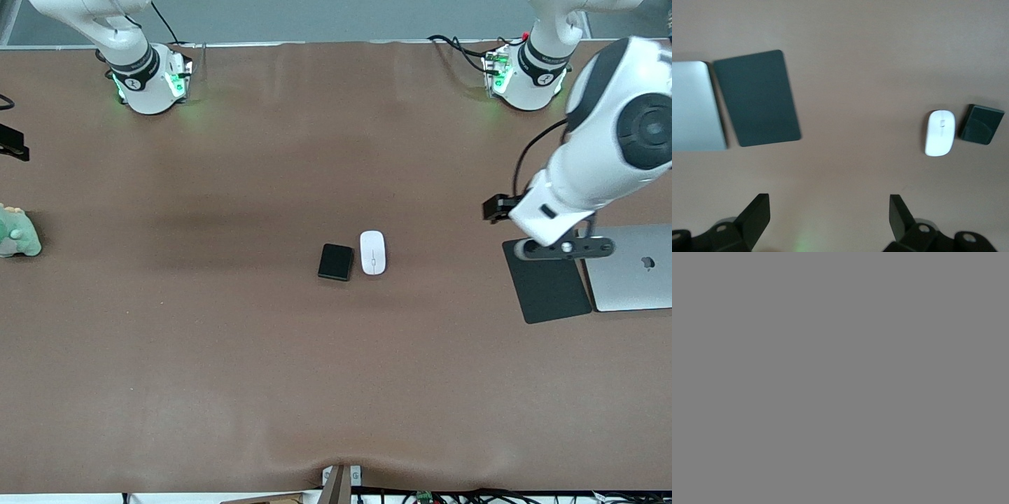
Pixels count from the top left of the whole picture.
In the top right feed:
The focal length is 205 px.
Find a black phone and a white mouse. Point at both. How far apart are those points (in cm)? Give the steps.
Black phone: at (983, 123), depth ~ 45.4 cm
White mouse: at (940, 132), depth ~ 45.0 cm
Difference in the image plane ~ 10.2 cm
Depth difference = 45.4 - 45.0 = 0.4 cm
Straight-line distance = sqrt(difference in the image plane**2 + depth difference**2) = sqrt(10.2**2 + 0.4**2) = 10.2 cm
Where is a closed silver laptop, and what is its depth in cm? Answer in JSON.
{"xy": [695, 105], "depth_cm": 46.2}
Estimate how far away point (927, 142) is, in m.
0.46
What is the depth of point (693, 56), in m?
0.44
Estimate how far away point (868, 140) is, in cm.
48.9
